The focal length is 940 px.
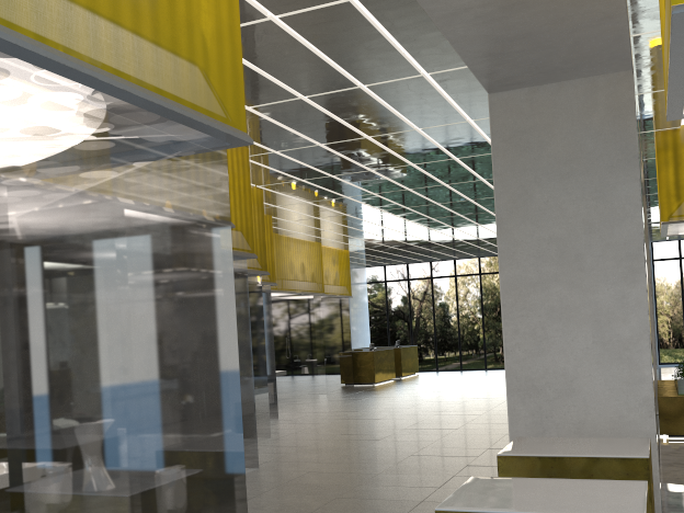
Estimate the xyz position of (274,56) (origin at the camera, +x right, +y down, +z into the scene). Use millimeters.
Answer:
(-853, -2489, 12092)

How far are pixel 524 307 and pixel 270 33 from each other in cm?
473

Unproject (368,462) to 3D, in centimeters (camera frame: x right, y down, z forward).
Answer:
(47, 378, 1772)

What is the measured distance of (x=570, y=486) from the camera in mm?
7778

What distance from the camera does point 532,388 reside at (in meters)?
12.7

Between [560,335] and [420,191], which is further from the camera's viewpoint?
[420,191]

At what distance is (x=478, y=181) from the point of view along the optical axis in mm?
24675

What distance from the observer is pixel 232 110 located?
6.89 m

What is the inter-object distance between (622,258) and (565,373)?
5.01ft

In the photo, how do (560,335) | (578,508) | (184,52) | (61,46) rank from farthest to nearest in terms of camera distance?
(560,335)
(578,508)
(184,52)
(61,46)

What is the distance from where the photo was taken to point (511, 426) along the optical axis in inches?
502

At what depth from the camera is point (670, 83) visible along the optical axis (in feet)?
25.9

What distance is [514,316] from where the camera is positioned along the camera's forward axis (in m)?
12.8

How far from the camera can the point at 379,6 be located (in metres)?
10.8

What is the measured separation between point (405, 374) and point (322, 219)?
19.3 metres

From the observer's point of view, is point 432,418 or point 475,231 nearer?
point 432,418

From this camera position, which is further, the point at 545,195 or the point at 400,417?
the point at 400,417

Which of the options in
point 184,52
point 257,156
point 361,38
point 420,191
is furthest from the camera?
point 420,191

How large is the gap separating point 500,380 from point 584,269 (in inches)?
1180

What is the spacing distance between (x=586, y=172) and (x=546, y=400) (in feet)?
9.31

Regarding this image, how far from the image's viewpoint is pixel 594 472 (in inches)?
374

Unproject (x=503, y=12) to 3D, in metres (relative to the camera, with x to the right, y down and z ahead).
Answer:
(1.44, -2.28, 9.78)

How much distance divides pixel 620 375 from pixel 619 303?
2.86 ft
